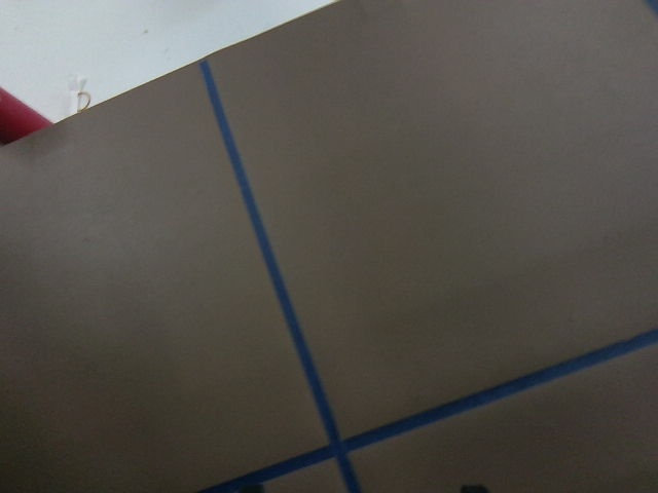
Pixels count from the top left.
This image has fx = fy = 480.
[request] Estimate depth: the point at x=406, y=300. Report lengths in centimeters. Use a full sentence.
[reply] The camera is separated from the point at x=406, y=300 by 39 centimeters.
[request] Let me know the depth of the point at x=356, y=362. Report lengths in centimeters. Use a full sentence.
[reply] From where the picture was taken, the point at x=356, y=362 is about 38 centimeters away.
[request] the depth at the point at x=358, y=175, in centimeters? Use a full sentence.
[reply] From the viewpoint of this photo, the point at x=358, y=175 is 42 centimeters away.
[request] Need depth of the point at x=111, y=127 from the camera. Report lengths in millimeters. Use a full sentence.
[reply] The distance between the lens and the point at x=111, y=127 is 477 millimeters.
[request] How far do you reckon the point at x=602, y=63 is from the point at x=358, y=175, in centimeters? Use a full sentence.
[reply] The point at x=358, y=175 lies at a distance from the point at x=602, y=63 of about 23 centimeters.
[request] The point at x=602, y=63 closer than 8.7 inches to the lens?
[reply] No
